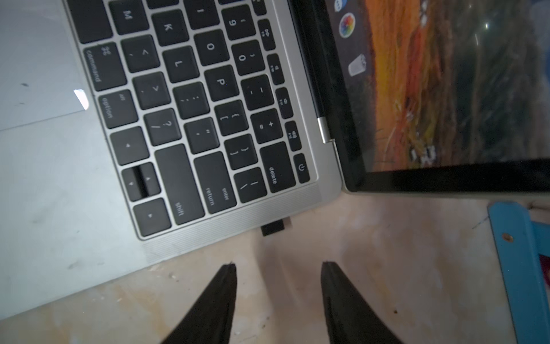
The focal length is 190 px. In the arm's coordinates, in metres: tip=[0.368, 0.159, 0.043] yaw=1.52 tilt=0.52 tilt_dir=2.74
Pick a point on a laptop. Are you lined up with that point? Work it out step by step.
Laptop: pixel (192, 119)
Going straight down, the gripper lands at: (268, 251)
Offset right in the picture: about -0.047 m
Offset up in the picture: about 0.077 m
Picture right, in the arm's axes = (cos(yaw), sin(yaw)) = (cos(1.52), sin(1.52)) = (0.051, 0.999)
Picture up, in the arm's axes = (-sin(yaw), cos(yaw)) = (-0.999, 0.051)
Move = offset right * picture right + offset up * picture up = -0.047 * (0.051, 0.999) + 0.077 * (-0.999, 0.051) = (-0.079, -0.043) m
New position = tip + move = (0.368, 0.159) + (-0.079, -0.043) = (0.289, 0.116) m
Distance to move = sqrt((-0.079)^2 + (-0.043)^2) = 0.090 m
Lined up (within 0.02 m)? 0.090 >= 0.02, so no
